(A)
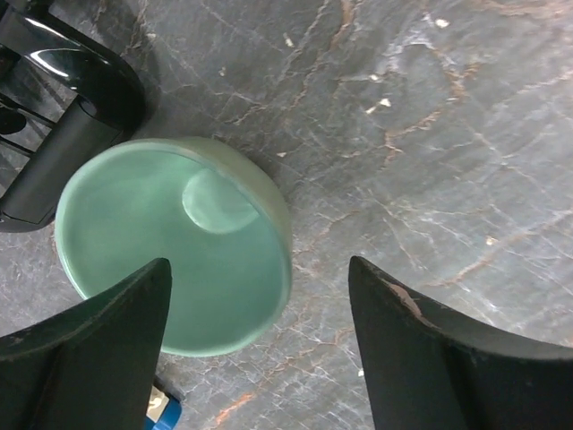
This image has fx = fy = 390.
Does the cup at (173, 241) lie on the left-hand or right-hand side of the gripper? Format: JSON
{"value": "left"}

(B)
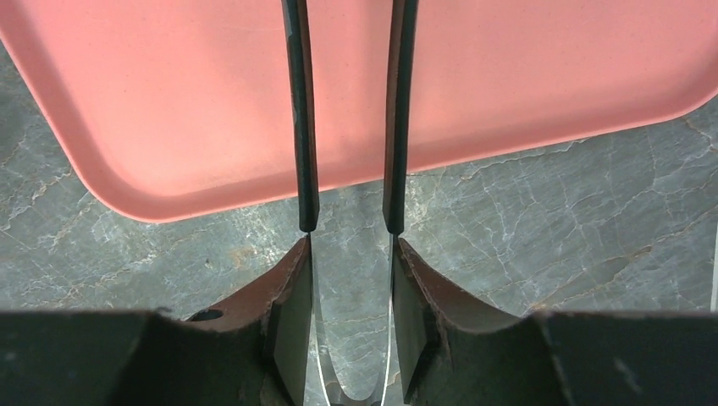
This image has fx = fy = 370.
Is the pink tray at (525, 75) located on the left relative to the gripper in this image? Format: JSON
{"value": false}

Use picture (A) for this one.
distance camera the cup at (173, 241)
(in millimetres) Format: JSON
{"value_mm": 189}

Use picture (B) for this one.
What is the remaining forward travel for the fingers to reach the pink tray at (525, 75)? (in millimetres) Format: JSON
{"value_mm": 69}

